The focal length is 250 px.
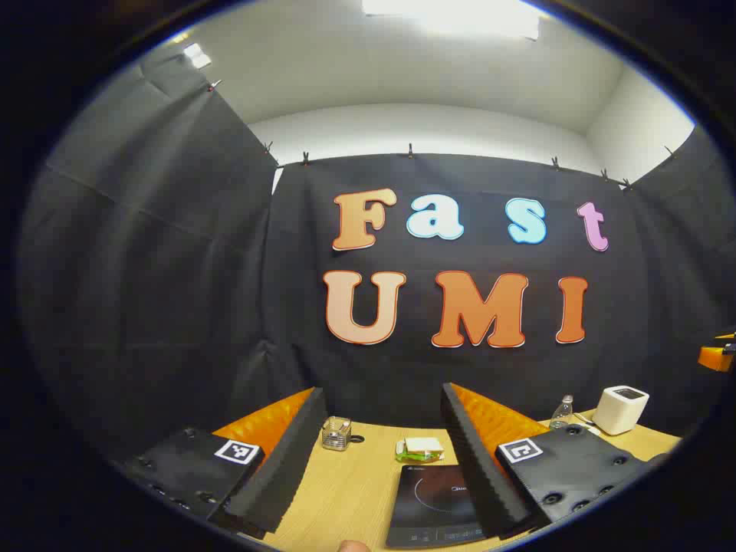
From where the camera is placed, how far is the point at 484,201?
36.85 inches

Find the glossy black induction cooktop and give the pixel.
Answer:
[433, 506]

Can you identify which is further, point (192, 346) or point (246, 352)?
point (246, 352)

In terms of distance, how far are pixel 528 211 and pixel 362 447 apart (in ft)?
4.03

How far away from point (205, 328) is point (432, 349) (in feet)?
2.50

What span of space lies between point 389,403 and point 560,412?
0.61 meters

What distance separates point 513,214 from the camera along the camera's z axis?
0.90 meters

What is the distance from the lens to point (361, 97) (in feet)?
7.86

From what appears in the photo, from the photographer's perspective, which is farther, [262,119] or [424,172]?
[262,119]

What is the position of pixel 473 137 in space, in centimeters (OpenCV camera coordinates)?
(117.8, -179.5, 218.2)

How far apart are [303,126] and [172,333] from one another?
309.4cm

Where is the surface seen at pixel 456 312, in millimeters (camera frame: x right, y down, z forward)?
(320, 150, 838)

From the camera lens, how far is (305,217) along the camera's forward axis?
1069mm

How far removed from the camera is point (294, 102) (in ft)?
7.72

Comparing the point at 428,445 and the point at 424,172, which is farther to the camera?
the point at 424,172

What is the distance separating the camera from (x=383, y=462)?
1.617 feet

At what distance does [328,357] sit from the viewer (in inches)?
35.51

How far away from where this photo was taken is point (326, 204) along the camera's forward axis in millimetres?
1068
